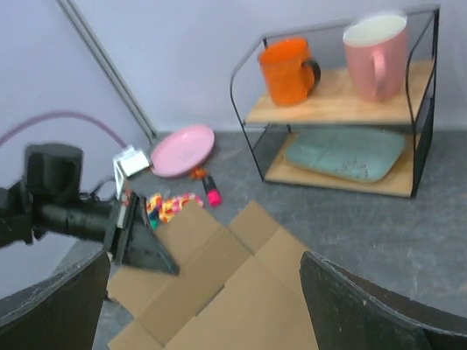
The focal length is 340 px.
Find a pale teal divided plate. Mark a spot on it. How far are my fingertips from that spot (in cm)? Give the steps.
Where the fingertips would meet: pixel (203, 258), depth ~ 14.9 cm
Pale teal divided plate: pixel (354, 153), depth ~ 67.3 cm
Forward = object depth - fingertip depth = 67.3 - 14.9 = 52.4 cm
Right of the fingertips ~ 29.1 cm
Down from the fingertips ~ -13.4 cm
Straight-line distance = sqrt(forward**2 + right**2 + down**2) = sqrt(52.4**2 + 29.1**2 + (-13.4)**2) = 61.4 cm
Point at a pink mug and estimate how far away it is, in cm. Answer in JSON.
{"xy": [376, 41], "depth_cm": 45.0}
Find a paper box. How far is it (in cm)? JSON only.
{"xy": [218, 346], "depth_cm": 45.8}
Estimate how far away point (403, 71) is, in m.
0.48
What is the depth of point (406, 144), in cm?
62.7
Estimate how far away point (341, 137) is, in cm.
71.1
